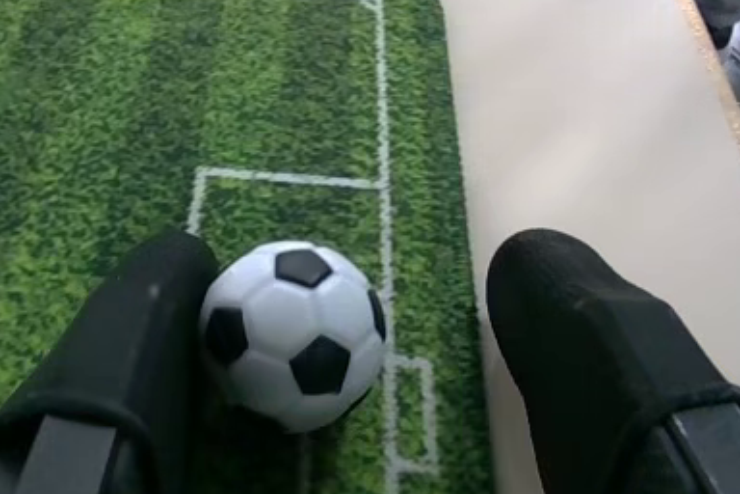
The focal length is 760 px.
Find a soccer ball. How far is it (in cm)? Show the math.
Position in the image: (295, 332)
Edge pixels: (243, 257), (345, 411)
Apparent size = sqrt((345 - 243)^2 + (411 - 257)^2) = 185 px
Physical size ≈ 2.2 cm
Distance from the camera = focal length * physical size / apparent size = 760 * 2.2 / 185 = 9.0 cm
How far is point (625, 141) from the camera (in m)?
0.138
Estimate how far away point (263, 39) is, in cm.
14.9
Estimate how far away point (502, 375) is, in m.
0.104
